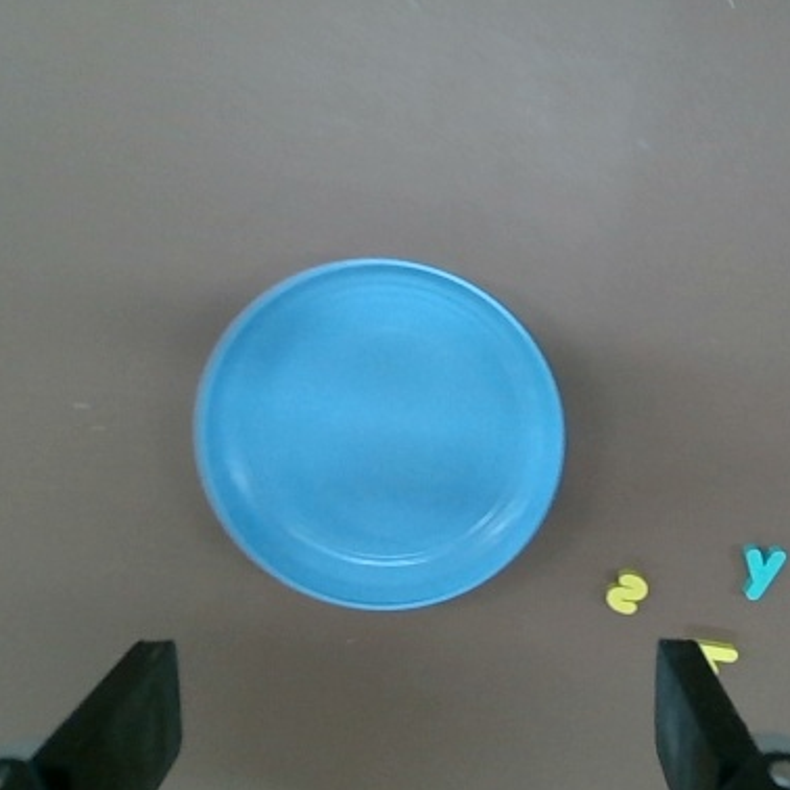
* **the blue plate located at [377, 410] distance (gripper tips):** 294 mm
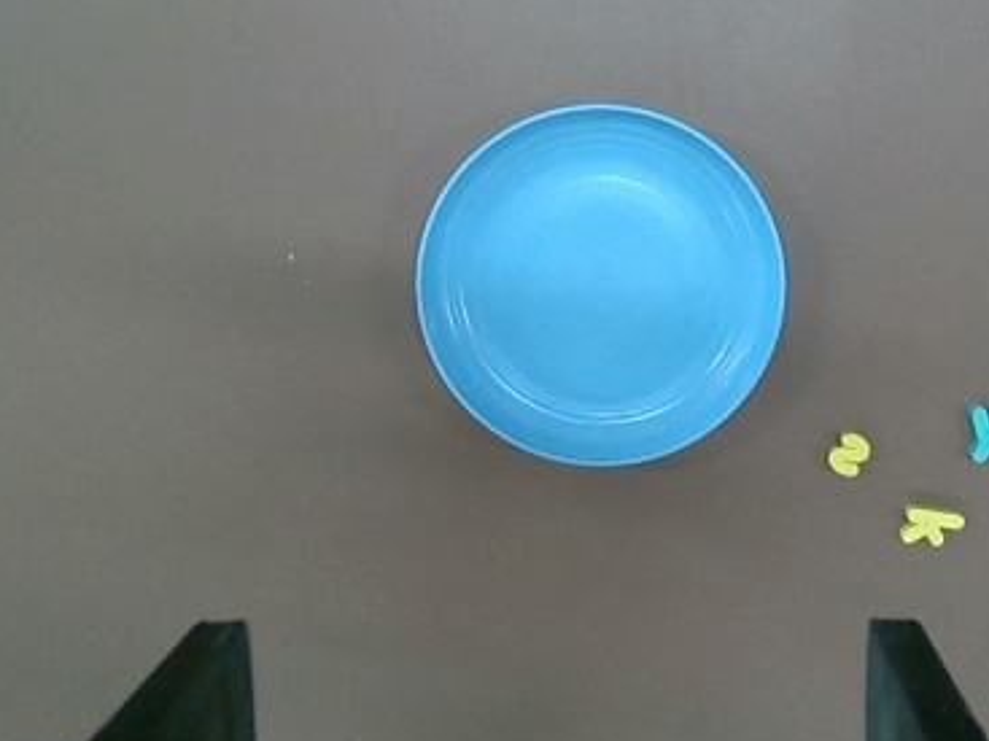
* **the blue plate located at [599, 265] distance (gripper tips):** 417 mm
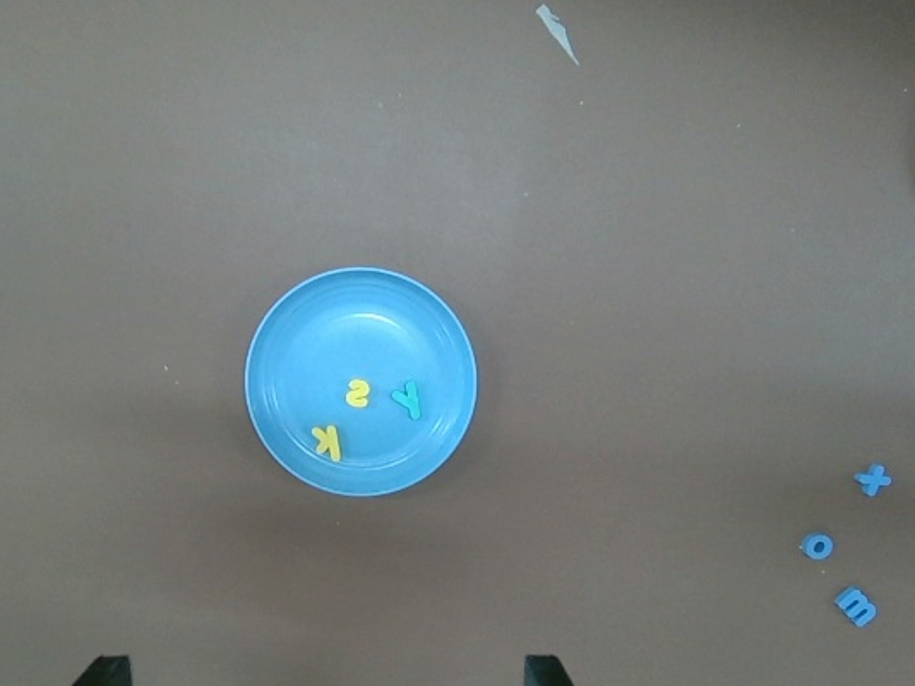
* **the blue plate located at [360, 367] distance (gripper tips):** 433 mm
